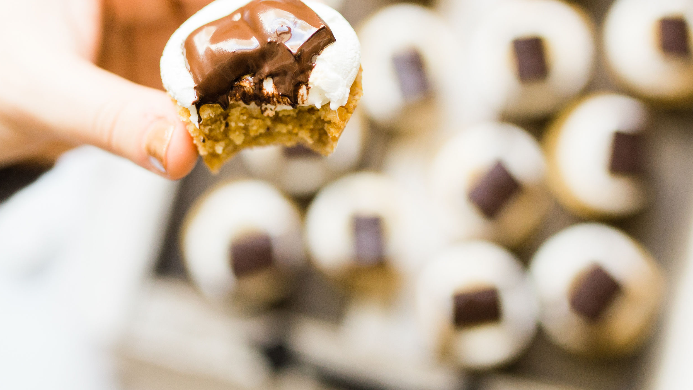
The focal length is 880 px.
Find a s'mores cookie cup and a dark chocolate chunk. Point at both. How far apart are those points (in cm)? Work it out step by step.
S'mores cookie cup: at (263, 74), depth ≈ 21.1 cm
Dark chocolate chunk: at (256, 51), depth ≈ 20.7 cm
Difference in the image plane ≈ 0.6 cm
Depth difference = 21.1 − 20.7 = 0.4 cm
Straight-line distance = √(difference in the image plane² + depth difference²) = √(0.6² + 0.4²) = 0.7 cm
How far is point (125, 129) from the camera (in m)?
0.232
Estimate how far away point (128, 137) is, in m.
0.231
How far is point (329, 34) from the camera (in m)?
0.214
